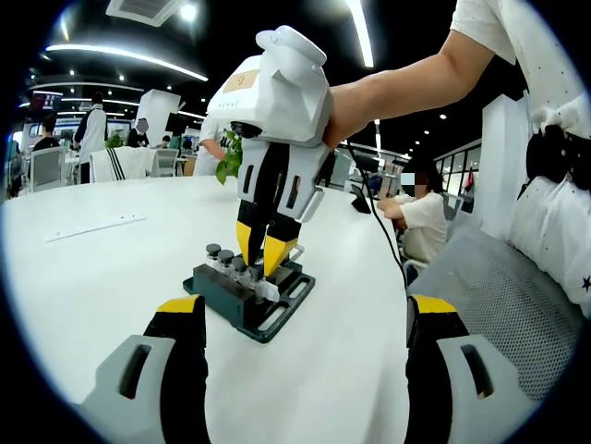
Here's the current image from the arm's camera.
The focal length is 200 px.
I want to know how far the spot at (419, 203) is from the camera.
About 92.7 centimetres.
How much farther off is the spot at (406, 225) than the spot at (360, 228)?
About 26.8 centimetres.
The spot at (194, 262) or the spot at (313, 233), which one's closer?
The spot at (194, 262).
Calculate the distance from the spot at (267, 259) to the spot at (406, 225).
About 98.3 centimetres.
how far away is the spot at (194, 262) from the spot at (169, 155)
About 331.5 centimetres.
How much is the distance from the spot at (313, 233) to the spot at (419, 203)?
About 73.1 centimetres.
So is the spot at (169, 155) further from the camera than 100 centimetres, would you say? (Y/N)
Y.
